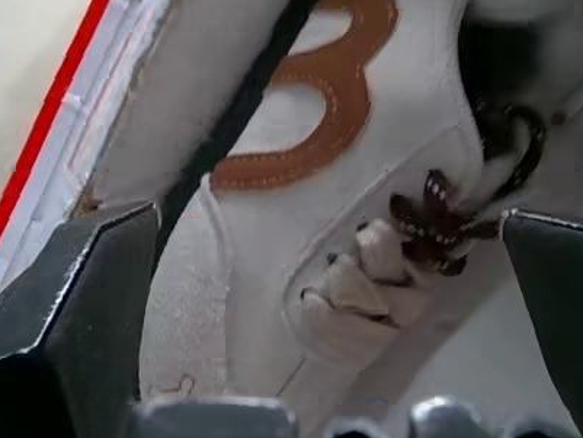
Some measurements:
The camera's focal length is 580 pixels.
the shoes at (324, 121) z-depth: 13.4 cm
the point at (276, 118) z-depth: 14.0 cm
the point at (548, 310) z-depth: 9.2 cm
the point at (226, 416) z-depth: 5.3 cm
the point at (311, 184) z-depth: 13.3 cm
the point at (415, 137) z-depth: 12.8 cm
